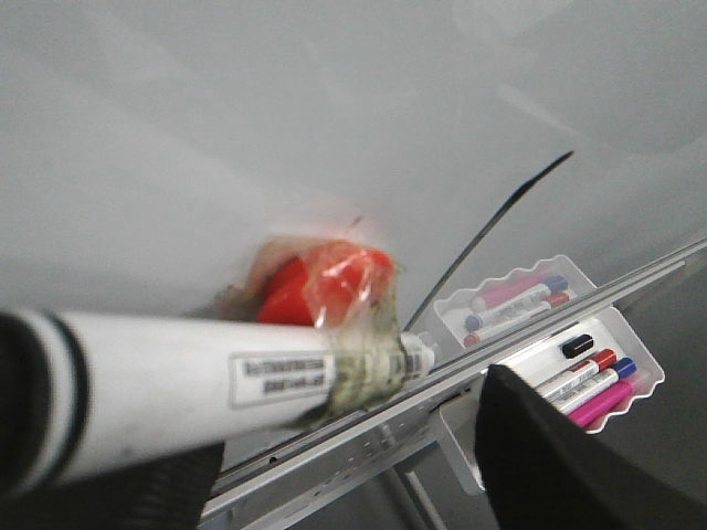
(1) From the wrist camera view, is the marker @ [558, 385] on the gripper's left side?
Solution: Nope
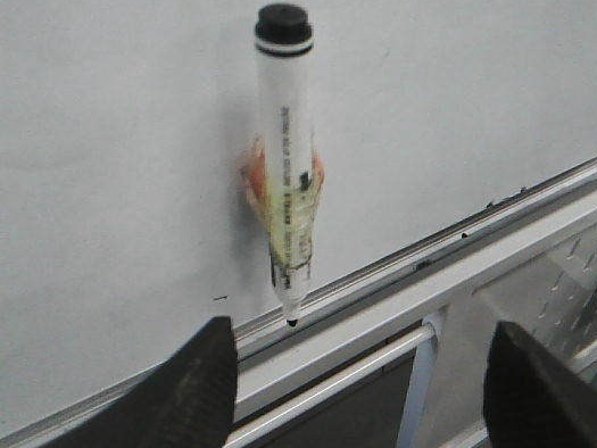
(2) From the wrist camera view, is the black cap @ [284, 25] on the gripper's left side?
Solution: Yep
